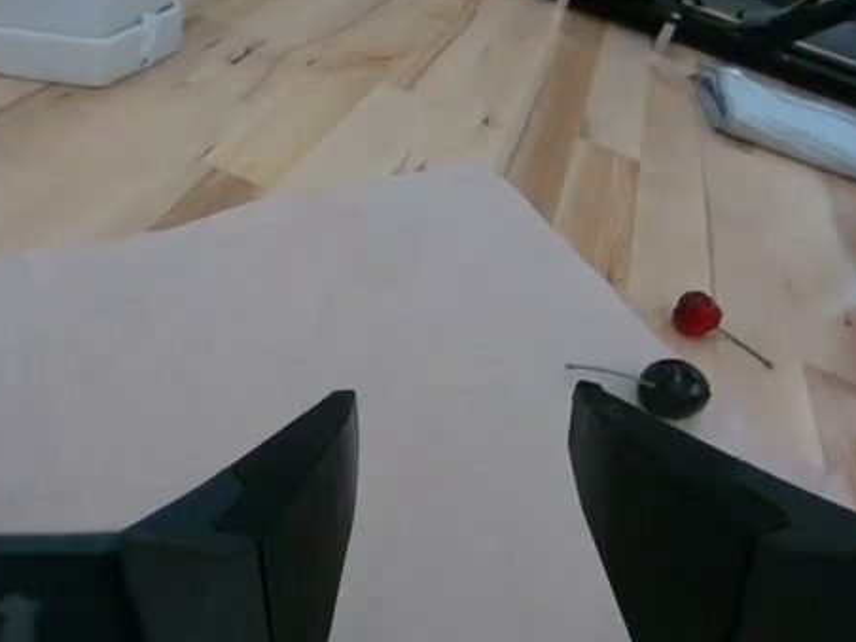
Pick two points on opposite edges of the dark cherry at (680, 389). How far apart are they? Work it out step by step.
Physical size ≈ 2.5 cm
Opposite edges: (639, 389), (709, 389)
Size in pixels = 709 - 639 = 70 px
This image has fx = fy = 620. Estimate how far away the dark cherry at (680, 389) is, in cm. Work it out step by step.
Distance from the camera = focal length * physical size / size in pixels = 620 * 2.5 / 70 = 22.1 cm
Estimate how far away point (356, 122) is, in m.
0.355
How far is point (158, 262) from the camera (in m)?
0.240
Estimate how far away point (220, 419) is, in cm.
19.8
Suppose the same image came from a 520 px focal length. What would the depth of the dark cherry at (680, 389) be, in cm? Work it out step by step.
Distance from the camera = focal length * physical size / size in pixels = 520 * 2.5 / 70 = 18.6 cm
